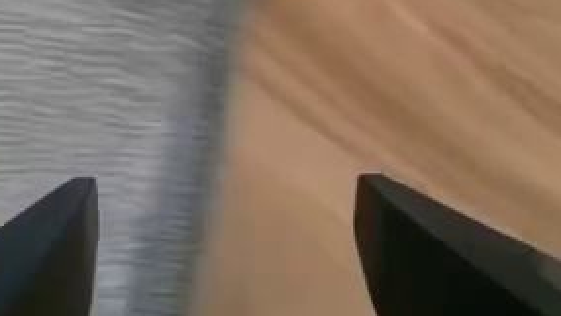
<question>How far is the surface at (x=357, y=148) to the surface at (x=73, y=63)? (in mm) Number only.</question>
<answer>64</answer>
<question>Can you tell how far the surface at (x=73, y=63) is from the camera? (in mm) Number only.</question>
<answer>134</answer>
<question>Give the depth of the surface at (x=516, y=201) relative to the camera. (in mm) Number only.</question>
<answer>139</answer>
<question>What is the depth value of the surface at (x=197, y=256)? (in mm) Number only.</question>
<answer>138</answer>
